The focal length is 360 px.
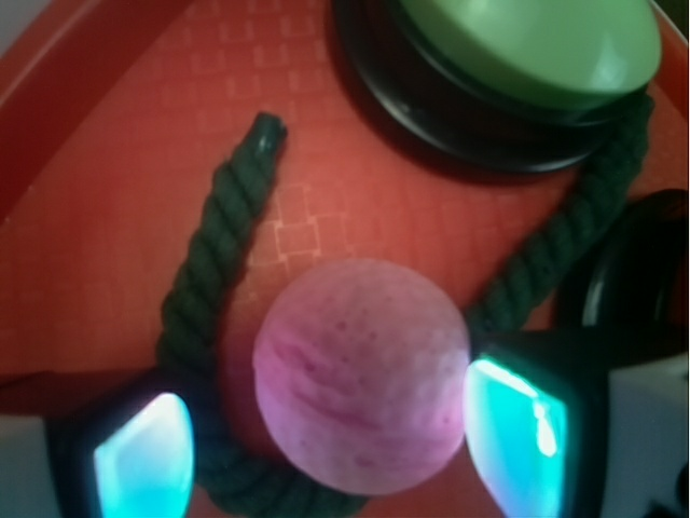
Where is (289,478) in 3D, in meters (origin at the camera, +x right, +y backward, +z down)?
(-0.008, -0.077, 0.047)

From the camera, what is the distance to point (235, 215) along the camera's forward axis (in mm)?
77

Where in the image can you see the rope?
[211, 282]

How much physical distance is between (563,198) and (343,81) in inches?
2.68

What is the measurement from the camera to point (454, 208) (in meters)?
0.09

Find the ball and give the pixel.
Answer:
(361, 372)

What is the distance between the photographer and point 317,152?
90 millimetres

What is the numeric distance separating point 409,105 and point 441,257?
3.8 centimetres

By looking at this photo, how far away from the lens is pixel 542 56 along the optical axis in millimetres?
62

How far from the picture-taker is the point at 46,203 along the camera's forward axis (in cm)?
8.2

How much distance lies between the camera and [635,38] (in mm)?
66

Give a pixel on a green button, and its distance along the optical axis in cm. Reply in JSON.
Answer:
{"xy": [528, 44], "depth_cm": 6.2}

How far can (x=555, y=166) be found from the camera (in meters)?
0.08

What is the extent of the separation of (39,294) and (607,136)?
147 millimetres

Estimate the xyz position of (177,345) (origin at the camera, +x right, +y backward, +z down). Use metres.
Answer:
(-0.031, -0.072, 0.017)

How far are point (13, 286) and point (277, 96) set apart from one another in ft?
0.26

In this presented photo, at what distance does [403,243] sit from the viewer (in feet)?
0.29

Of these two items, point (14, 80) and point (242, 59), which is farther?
point (242, 59)
